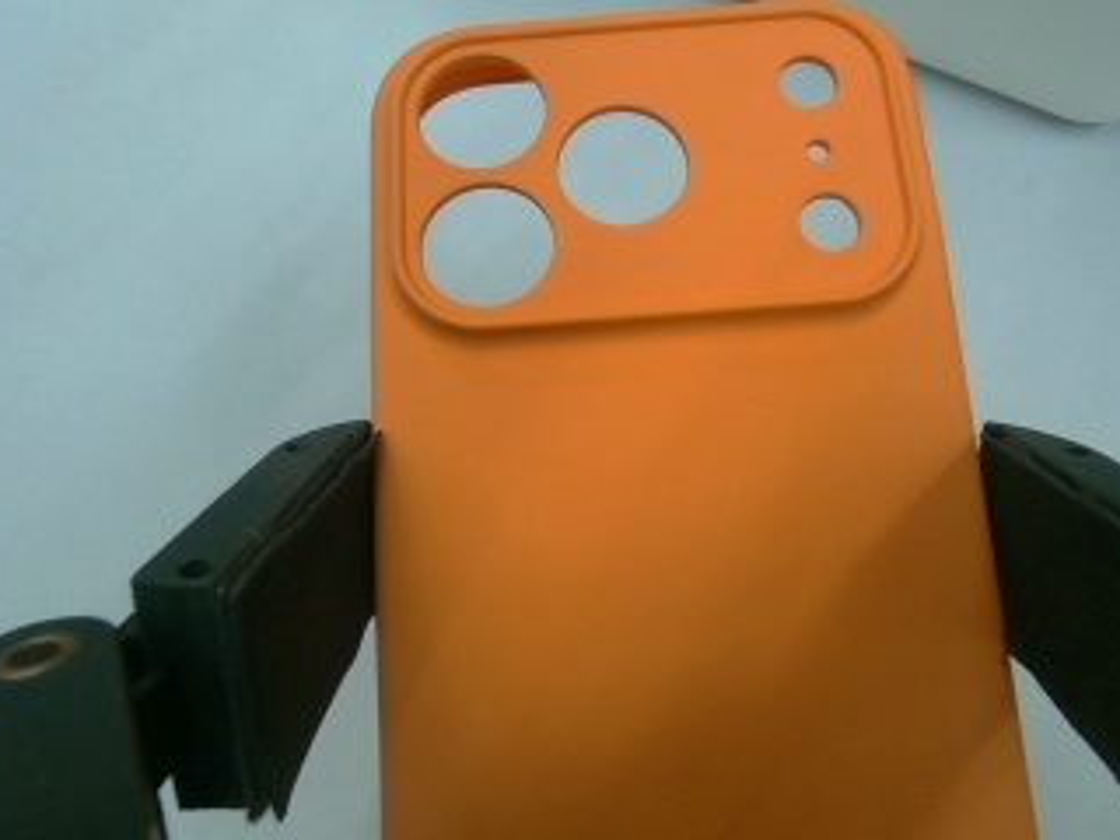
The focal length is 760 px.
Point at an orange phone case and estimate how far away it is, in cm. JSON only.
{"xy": [691, 631], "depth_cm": 8.2}
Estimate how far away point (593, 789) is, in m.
0.079
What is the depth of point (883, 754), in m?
0.079
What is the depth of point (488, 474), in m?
0.085
